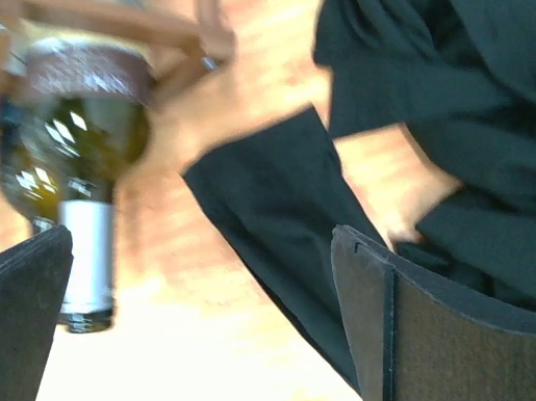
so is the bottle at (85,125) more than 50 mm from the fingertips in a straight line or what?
Yes.
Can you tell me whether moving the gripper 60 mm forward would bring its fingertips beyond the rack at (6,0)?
No.
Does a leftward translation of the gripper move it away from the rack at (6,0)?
No.
